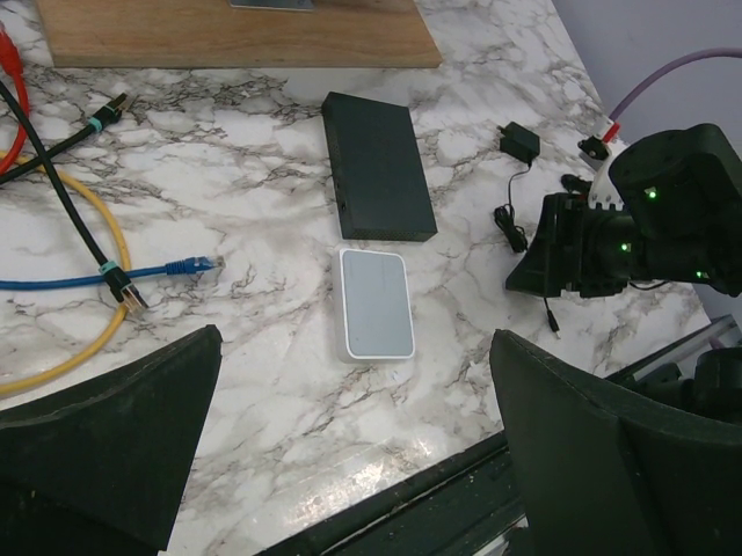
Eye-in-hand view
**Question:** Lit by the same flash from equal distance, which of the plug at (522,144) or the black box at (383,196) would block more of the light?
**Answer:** the black box

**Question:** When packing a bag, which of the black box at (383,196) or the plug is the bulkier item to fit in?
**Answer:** the black box

